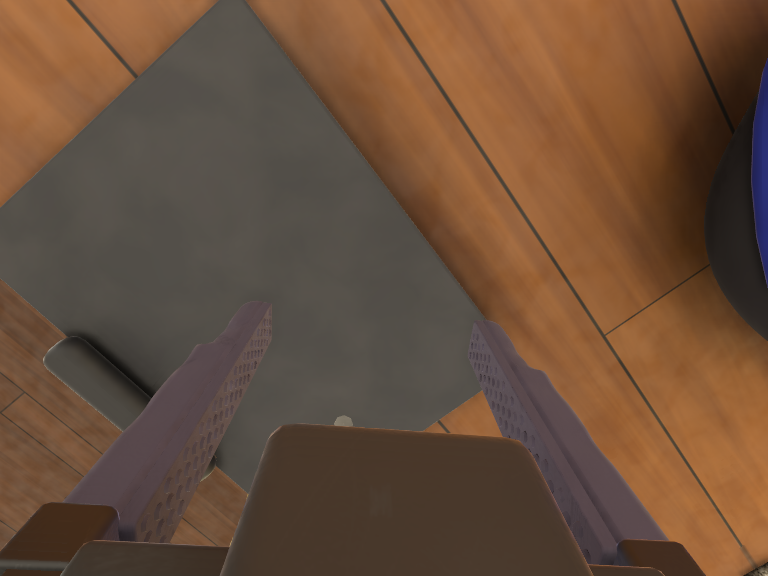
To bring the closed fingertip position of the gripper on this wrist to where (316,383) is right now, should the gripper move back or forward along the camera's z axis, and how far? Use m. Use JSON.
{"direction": "forward", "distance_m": 0.096}

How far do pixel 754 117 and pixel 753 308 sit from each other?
0.10m

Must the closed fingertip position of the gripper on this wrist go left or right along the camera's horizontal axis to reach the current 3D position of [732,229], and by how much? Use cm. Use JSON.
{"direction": "right", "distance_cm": 18.3}

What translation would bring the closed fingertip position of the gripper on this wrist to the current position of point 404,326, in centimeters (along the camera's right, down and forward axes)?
(1.7, 0.7, 8.8)

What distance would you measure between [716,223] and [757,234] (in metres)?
0.02

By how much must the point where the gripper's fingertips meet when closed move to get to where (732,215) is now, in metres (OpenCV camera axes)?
(0.182, -0.054, 0.041)

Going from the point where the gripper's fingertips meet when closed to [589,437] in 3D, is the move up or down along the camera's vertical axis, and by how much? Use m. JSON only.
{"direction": "down", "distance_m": 0.020}

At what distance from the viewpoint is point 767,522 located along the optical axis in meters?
0.38

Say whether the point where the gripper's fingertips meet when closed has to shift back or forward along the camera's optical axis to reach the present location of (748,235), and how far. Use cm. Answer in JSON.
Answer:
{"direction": "forward", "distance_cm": 3.7}

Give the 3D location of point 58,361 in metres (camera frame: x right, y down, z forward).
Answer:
(-0.182, 0.041, 0.230)

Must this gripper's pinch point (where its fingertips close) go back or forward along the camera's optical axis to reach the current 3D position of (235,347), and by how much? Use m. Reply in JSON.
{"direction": "back", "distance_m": 0.041}

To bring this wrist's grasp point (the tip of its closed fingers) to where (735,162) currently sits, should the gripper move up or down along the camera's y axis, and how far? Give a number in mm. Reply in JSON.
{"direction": "up", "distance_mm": 80}

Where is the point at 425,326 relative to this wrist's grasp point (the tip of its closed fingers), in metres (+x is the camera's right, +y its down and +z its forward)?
(0.030, 0.007, 0.088)

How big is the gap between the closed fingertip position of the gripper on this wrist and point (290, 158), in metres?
0.11

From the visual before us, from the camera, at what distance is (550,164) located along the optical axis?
271 millimetres

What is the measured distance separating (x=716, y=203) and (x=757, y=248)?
0.03m

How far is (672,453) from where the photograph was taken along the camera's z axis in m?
0.35

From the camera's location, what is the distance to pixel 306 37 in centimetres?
24.1

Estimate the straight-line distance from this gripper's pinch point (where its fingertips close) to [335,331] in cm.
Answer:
9.0

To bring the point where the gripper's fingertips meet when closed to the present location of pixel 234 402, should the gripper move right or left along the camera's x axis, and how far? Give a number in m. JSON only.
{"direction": "left", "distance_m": 0.040}
